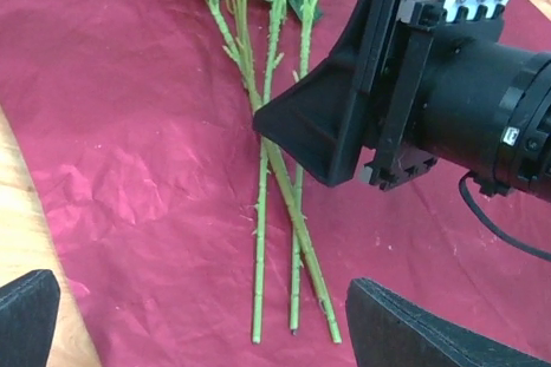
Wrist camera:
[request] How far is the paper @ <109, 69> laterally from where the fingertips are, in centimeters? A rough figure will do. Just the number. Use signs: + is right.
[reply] -7
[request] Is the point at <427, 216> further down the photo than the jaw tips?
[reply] no
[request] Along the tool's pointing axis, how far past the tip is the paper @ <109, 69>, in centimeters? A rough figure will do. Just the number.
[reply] 23
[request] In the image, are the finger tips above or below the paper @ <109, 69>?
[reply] below
